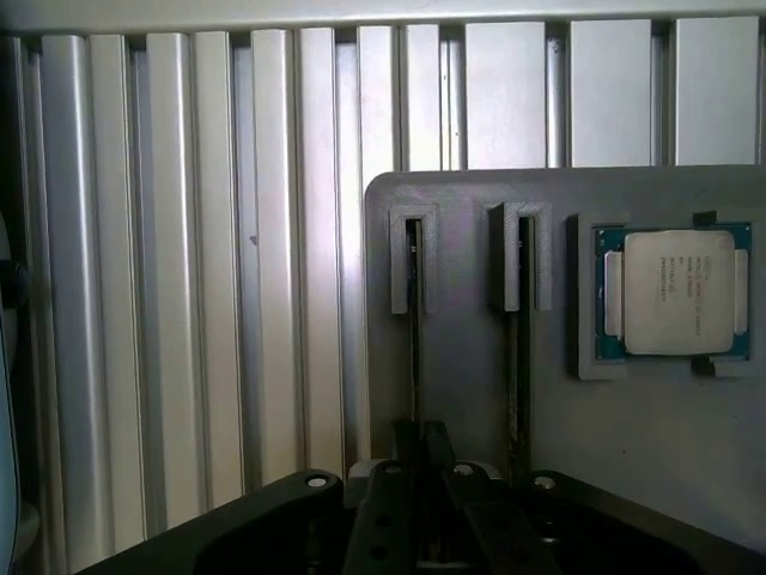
Measure the width of the square silver processor at x=679, y=270 from the image.
[A] 1.3 cm [B] 2.2 cm [C] 3.8 cm

[C]

